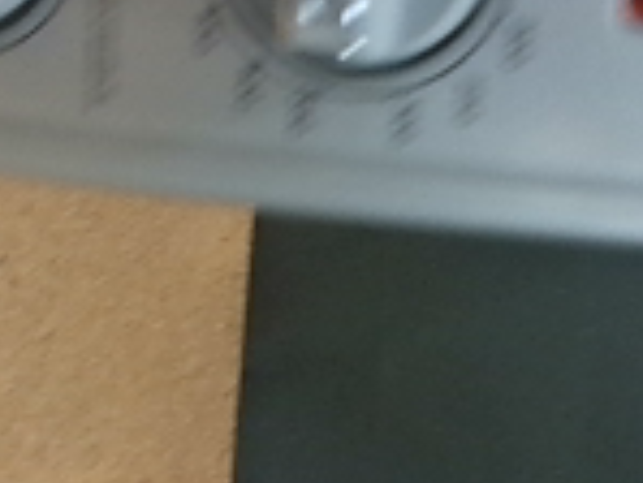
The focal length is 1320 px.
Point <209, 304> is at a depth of 21.6 in.
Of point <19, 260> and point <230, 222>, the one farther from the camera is point <230, 222>.
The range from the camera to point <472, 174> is 7.2 in.
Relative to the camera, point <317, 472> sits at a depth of 22.6 in.
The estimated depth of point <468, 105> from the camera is 7.1 in.
